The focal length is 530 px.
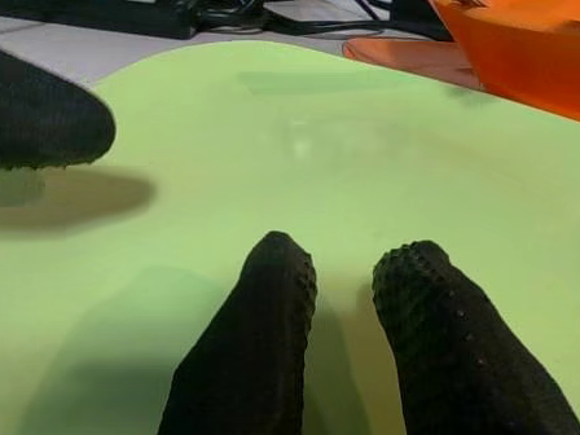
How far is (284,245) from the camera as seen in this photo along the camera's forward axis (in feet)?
0.308

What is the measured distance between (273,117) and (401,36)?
281 millimetres

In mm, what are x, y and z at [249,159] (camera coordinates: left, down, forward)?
(14, -20, 185)

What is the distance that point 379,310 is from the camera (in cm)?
10.0

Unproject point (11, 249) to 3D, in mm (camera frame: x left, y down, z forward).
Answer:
(67, 8, 127)

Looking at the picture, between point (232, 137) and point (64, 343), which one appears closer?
point (64, 343)

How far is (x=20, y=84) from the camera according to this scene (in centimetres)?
11.2

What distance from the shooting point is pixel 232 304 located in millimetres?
78

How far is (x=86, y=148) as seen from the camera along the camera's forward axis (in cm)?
12.3

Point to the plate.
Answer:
[484,202]

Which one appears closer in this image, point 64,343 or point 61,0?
point 64,343

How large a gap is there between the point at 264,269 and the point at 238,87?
0.155m

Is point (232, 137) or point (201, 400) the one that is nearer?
point (201, 400)

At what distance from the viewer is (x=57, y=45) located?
1.196 ft

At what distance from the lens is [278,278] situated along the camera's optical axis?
0.083 meters

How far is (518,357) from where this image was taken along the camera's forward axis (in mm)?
65

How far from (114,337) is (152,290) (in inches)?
0.66
